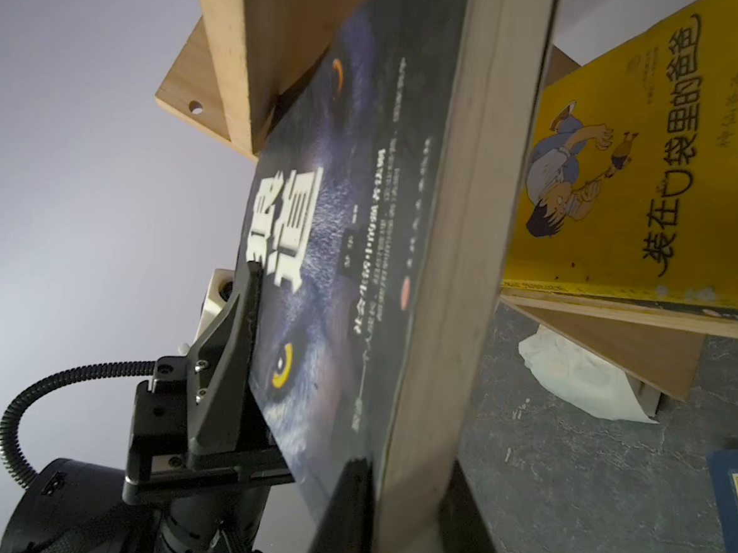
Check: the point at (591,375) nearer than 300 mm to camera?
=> no
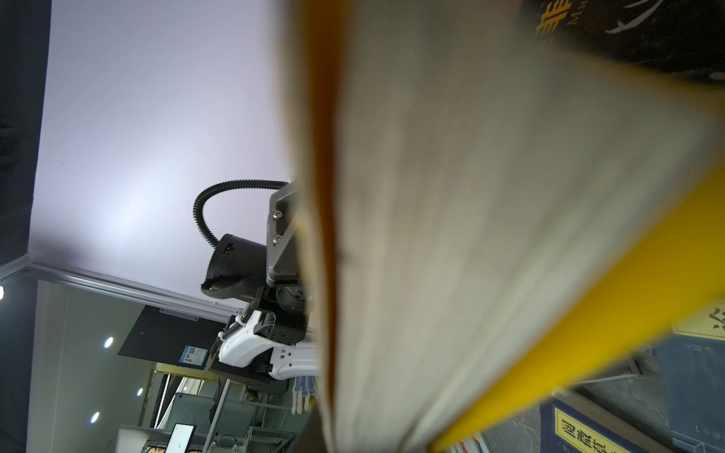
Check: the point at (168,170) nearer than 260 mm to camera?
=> no
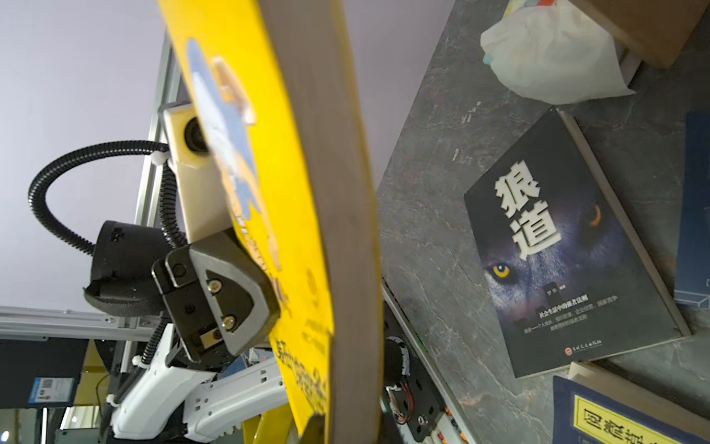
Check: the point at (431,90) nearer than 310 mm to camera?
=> no
